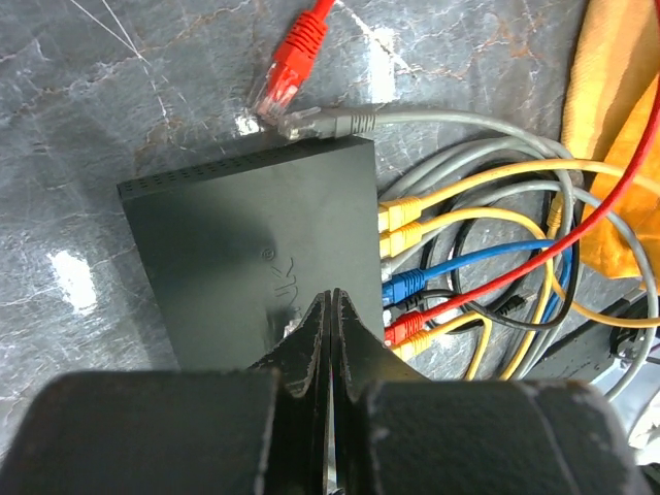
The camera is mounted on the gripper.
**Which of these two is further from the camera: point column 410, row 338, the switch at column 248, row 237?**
It's point column 410, row 338.

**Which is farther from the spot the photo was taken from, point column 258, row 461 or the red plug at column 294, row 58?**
The red plug at column 294, row 58, it's more distant.

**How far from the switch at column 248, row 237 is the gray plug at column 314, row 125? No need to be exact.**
The distance is about 5cm.

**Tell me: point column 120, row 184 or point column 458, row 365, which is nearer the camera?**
Point column 120, row 184, by the look of it.

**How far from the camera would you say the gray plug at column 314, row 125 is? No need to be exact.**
Roughly 16cm.

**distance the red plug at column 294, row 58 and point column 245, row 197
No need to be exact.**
Roughly 6cm.

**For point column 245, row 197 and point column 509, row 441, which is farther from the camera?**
Point column 245, row 197, I'd say.

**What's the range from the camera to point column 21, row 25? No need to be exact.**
About 12cm.

